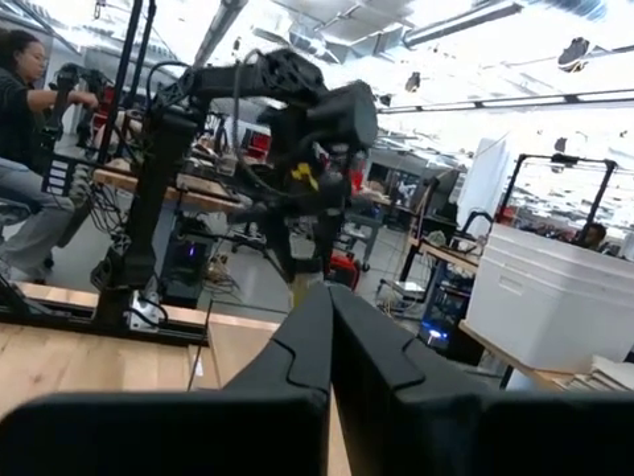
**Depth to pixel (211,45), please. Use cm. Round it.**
495

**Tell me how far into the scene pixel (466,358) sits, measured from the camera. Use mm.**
3386

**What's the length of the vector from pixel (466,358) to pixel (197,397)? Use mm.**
3663

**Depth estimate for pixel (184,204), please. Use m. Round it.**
2.34

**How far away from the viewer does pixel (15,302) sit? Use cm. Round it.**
67

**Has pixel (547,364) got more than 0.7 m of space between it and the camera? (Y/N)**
Y

